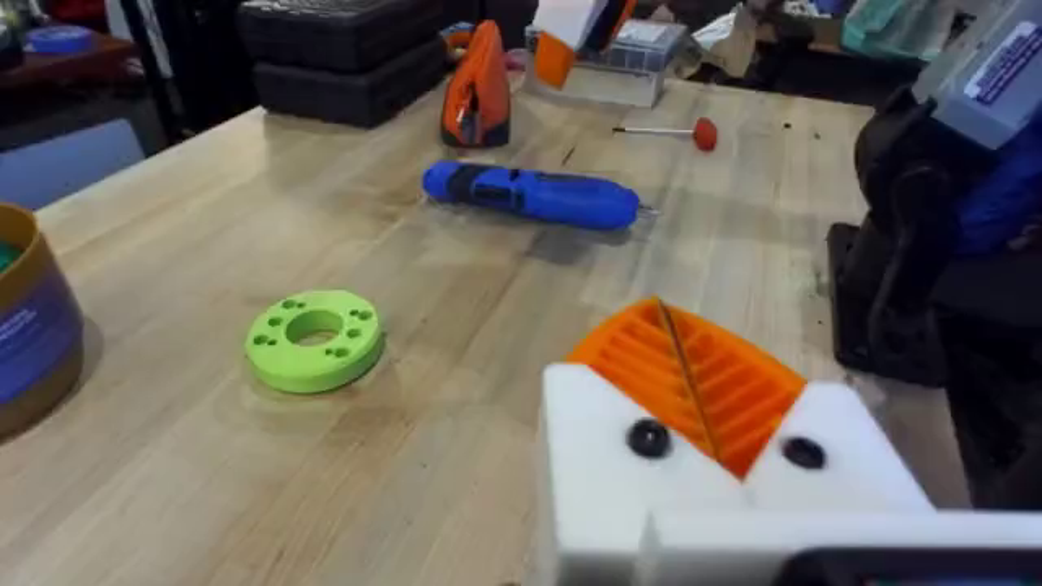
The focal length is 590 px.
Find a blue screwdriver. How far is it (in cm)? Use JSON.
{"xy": [588, 202], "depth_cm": 52.5}
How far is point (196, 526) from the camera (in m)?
0.307
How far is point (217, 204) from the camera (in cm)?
57.3
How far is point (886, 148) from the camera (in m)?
0.366
